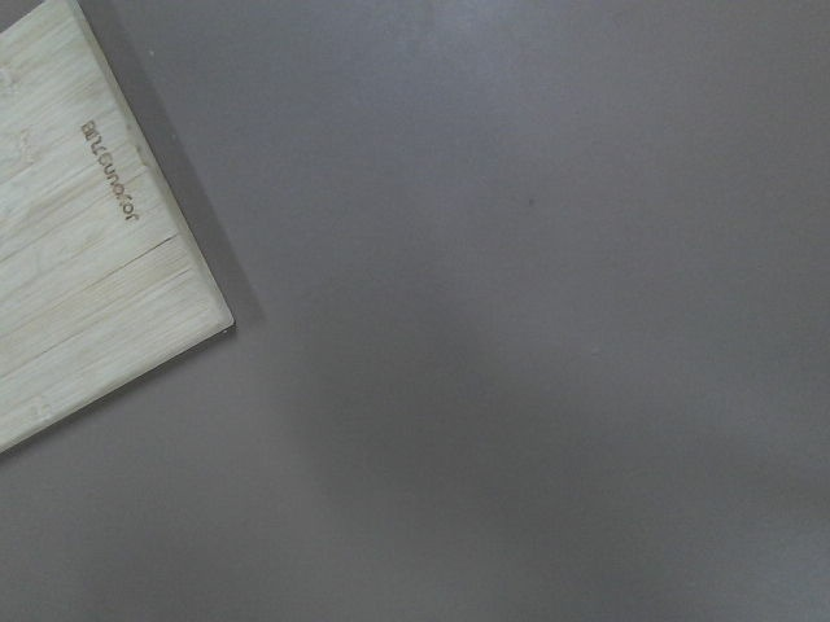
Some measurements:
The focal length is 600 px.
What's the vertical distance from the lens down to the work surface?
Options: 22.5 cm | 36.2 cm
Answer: 36.2 cm
